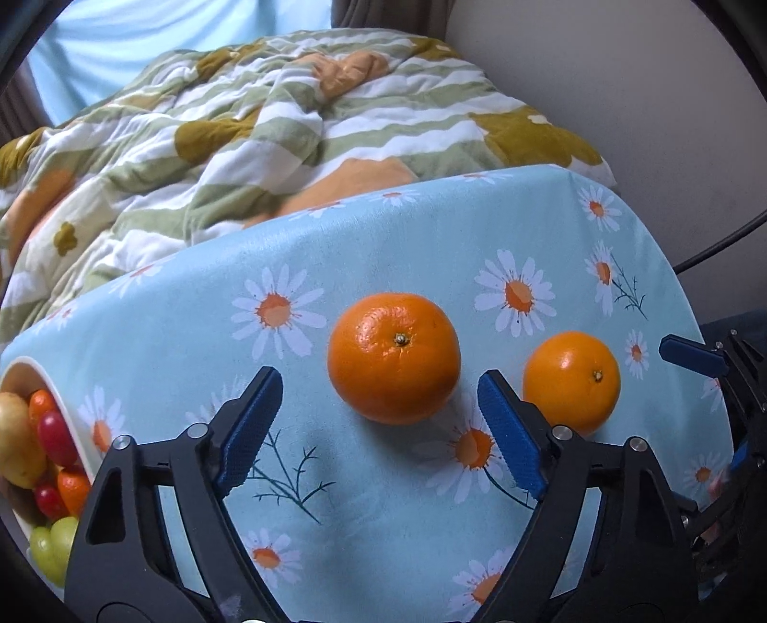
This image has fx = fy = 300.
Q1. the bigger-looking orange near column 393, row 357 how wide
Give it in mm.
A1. Around 55 mm

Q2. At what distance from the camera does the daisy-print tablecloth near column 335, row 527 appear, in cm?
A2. Around 11.2 cm

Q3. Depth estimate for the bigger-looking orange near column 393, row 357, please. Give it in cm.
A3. Around 10.6 cm

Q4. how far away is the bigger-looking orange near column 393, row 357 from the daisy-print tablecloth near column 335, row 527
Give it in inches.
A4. Around 3.9 in

